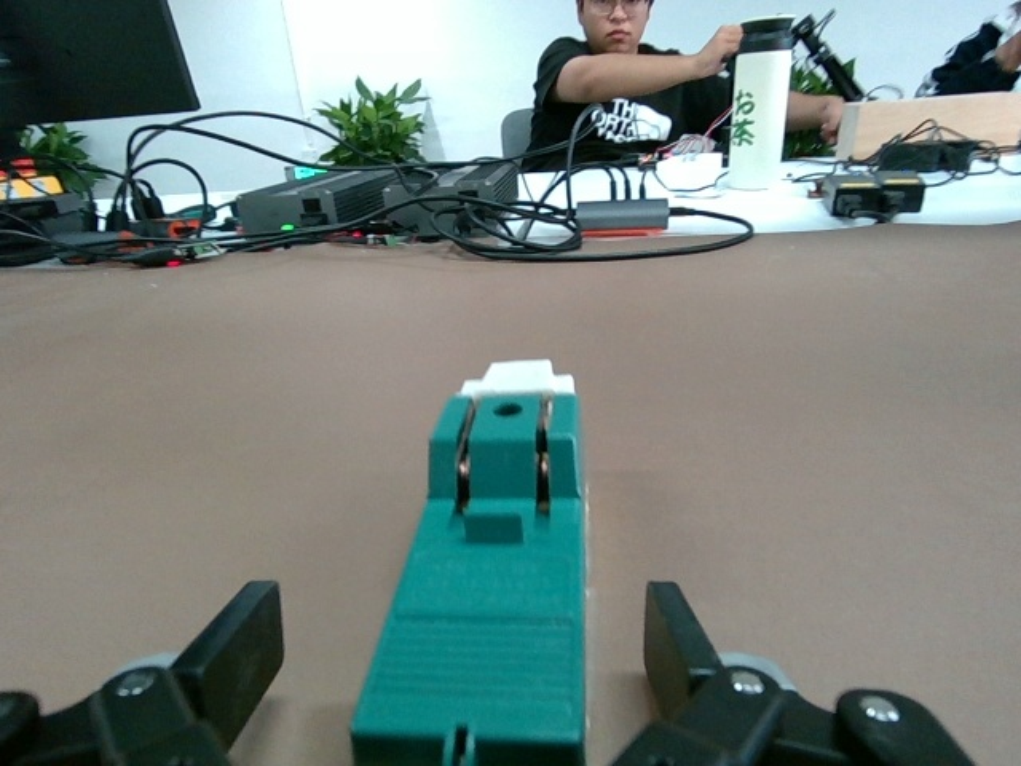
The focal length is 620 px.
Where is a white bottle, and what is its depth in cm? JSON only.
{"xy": [761, 96], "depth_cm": 83.5}
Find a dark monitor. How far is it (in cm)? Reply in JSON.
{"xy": [88, 55], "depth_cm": 72.4}
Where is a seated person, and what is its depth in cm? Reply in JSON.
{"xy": [638, 82], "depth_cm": 142.2}
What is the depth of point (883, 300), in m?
0.392
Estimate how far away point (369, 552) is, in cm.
20.5
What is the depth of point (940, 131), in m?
0.963
